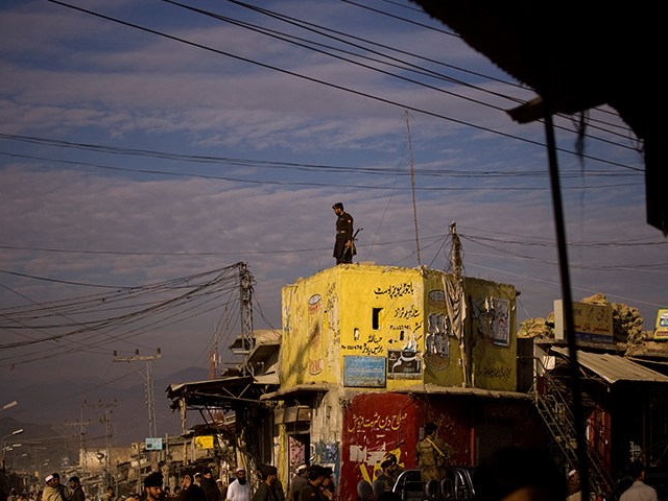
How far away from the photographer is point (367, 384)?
2762 centimetres

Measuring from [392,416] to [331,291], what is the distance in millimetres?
3826

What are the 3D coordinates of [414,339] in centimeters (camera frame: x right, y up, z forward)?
(217, -239, 2790)

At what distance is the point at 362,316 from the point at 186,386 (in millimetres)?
5846

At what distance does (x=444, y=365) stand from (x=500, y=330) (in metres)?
2.86

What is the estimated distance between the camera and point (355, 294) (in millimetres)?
28107

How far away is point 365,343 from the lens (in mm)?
27965

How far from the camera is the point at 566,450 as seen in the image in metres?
28.5

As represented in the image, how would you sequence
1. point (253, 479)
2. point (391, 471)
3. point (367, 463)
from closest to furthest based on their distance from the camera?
point (391, 471) < point (367, 463) < point (253, 479)

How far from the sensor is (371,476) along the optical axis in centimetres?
2710

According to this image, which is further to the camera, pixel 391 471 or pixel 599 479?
pixel 599 479

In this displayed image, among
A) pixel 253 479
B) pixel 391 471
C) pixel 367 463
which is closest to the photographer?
pixel 391 471

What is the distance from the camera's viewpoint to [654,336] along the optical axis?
34010 millimetres

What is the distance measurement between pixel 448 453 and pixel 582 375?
543 inches

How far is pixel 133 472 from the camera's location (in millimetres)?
76950

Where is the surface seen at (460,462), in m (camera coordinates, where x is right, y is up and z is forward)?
(3.43, -5.75, 28.15)

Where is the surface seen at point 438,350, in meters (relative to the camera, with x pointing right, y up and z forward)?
(2.85, -2.70, 28.22)

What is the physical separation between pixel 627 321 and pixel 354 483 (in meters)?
12.3

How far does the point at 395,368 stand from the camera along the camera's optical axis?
2774 centimetres

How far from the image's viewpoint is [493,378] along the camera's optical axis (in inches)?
1172

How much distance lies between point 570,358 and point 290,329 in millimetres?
26841

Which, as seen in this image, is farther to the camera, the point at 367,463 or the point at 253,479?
the point at 253,479
